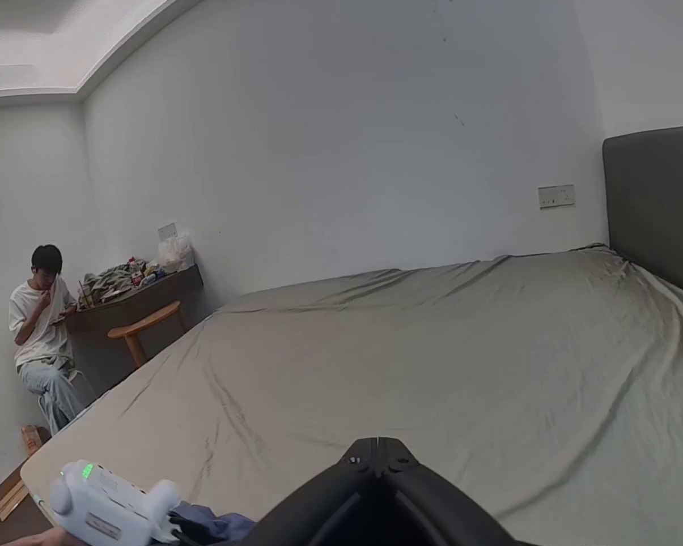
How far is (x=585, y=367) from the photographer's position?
50.9cm

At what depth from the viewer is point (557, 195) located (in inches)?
47.37

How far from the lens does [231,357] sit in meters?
1.02

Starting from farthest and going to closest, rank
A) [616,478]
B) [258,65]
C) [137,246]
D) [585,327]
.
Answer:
[137,246] → [258,65] → [585,327] → [616,478]

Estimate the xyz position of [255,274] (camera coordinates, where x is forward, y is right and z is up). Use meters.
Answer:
(1.809, -0.489, -0.006)

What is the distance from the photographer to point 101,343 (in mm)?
1926

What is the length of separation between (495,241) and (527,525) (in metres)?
1.27

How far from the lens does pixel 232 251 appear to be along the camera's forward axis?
181.3 centimetres

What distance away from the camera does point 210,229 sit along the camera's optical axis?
5.966 ft

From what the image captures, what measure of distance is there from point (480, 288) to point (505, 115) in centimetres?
79.1

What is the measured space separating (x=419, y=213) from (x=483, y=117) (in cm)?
53.2

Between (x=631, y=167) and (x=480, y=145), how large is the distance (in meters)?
0.65

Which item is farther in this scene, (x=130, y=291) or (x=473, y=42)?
(x=130, y=291)

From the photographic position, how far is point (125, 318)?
1.41 m

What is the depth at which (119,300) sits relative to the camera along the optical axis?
1451 mm

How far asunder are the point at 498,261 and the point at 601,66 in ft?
3.42

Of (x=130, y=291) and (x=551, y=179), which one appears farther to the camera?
(x=130, y=291)

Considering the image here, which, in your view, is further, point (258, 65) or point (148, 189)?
point (148, 189)

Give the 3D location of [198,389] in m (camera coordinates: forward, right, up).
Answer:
(0.846, -0.424, -0.329)

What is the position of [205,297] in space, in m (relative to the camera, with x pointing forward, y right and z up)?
(1.984, -0.885, -0.141)

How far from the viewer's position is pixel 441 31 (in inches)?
45.52

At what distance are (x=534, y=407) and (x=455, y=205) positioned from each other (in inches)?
42.08

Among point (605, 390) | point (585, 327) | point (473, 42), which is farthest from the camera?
point (473, 42)
